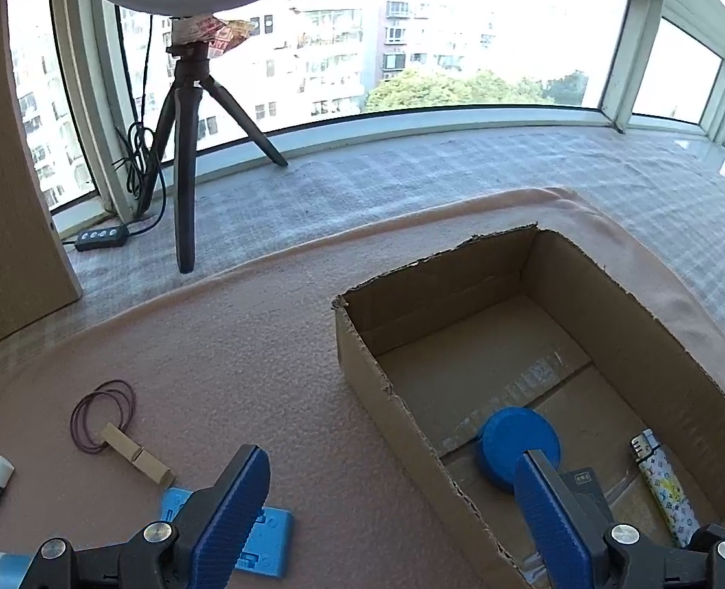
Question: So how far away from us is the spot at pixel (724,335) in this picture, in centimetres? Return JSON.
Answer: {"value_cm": 27.2}

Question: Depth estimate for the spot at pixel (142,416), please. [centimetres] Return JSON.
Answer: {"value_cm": 22.4}

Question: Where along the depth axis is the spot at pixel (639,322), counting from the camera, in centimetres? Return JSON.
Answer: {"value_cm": 20.7}

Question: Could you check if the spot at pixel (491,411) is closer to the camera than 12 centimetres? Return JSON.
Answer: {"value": false}

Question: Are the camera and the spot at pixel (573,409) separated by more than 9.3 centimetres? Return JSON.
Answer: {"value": true}

